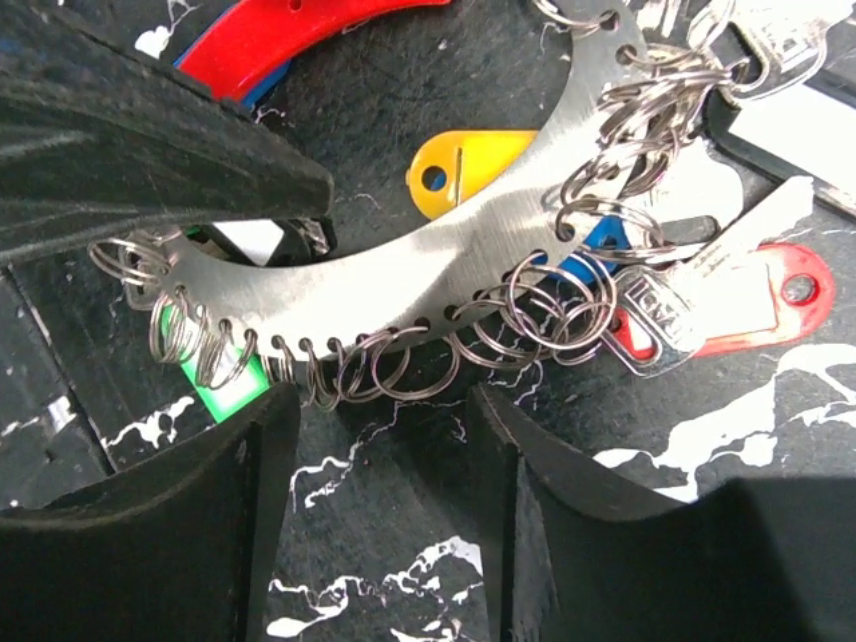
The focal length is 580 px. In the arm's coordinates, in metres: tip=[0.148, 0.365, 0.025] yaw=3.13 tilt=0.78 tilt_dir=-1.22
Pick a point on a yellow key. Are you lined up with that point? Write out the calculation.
Yellow key: at (462, 159)
Spot straight below the gripper: (391, 387)
Gap right in the picture ~ 0.020 m
Gap up in the picture ~ 0.057 m
Picture right, in the arm's axes = (cos(yaw), sin(yaw)) = (cos(3.13), sin(3.13)) = (-1.000, 0.012)
Picture up, in the arm's axes = (-sin(yaw), cos(yaw)) = (-0.012, -1.000)
Move = gap right * picture right + gap up * picture up = 0.020 * (-1.000, 0.012) + 0.057 * (-0.012, -1.000) = (-0.021, -0.057) m
New position = tip + move = (0.148, 0.365) + (-0.021, -0.057) = (0.127, 0.308) m
Length of the move = sqrt((-0.021)**2 + (-0.057)**2) = 0.061 m
Lined up (within 0.02 m)? 0.061 >= 0.02, so no
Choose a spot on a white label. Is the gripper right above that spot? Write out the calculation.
White label: at (797, 123)
Spot straight below the gripper: (391, 387)
Gap right in the picture ~ 0.089 m
Gap up in the picture ~ 0.063 m
Picture right, in the arm's axes = (cos(yaw), sin(yaw)) = (cos(3.13), sin(3.13)) = (-1.000, 0.012)
Picture up, in the arm's axes = (-sin(yaw), cos(yaw)) = (-0.012, -1.000)
Move = gap right * picture right + gap up * picture up = 0.089 * (-1.000, 0.012) + 0.063 * (-0.012, -1.000) = (-0.090, -0.062) m
New position = tip + move = (0.148, 0.365) + (-0.090, -0.062) = (0.058, 0.303) m
Length of the move = sqrt((-0.090)**2 + (-0.062)**2) = 0.109 m
Lined up (within 0.02 m)? 0.109 >= 0.02, so no
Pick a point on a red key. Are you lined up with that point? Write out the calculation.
Red key: at (753, 317)
Spot straight below the gripper: (391, 387)
Gap right in the picture ~ 0.086 m
Gap up in the picture ~ 0.022 m
Picture right, in the arm's axes = (cos(yaw), sin(yaw)) = (cos(3.13), sin(3.13)) = (-1.000, 0.012)
Picture up, in the arm's axes = (-sin(yaw), cos(yaw)) = (-0.012, -1.000)
Move = gap right * picture right + gap up * picture up = 0.086 * (-1.000, 0.012) + 0.022 * (-0.012, -1.000) = (-0.086, -0.021) m
New position = tip + move = (0.148, 0.365) + (-0.086, -0.021) = (0.062, 0.344) m
Length of the move = sqrt((-0.086)**2 + (-0.021)**2) = 0.089 m
Lined up (within 0.02 m)? 0.089 >= 0.02, so no
